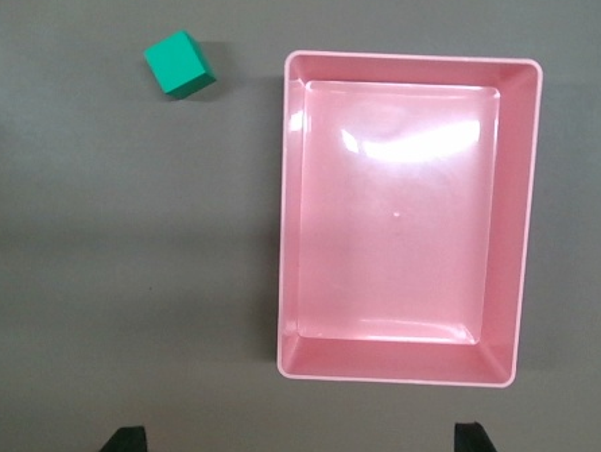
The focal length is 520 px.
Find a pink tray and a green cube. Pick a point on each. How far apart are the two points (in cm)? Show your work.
Pink tray: pixel (408, 158), depth ≈ 59.3 cm
Green cube: pixel (178, 64), depth ≈ 53.5 cm
Gap across the image ≈ 26.1 cm
Depth gap = 59.3 - 53.5 = 5.8 cm
Straight-line distance = √(gap across the image² + depth gap²) = √(26.1² + 5.8²) = 26.7 cm
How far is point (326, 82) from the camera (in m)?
0.58
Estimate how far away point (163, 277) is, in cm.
61.9
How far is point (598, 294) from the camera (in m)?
0.61
